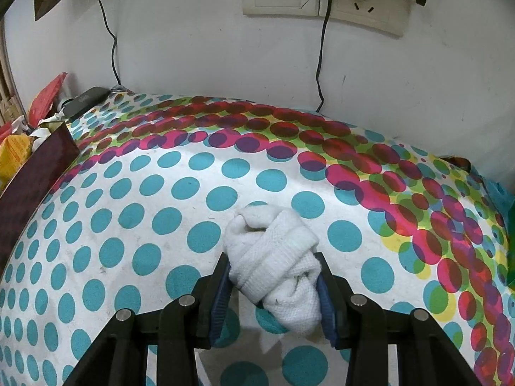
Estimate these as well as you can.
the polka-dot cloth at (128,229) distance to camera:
139 mm
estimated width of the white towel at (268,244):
41 mm
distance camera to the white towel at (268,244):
97 mm
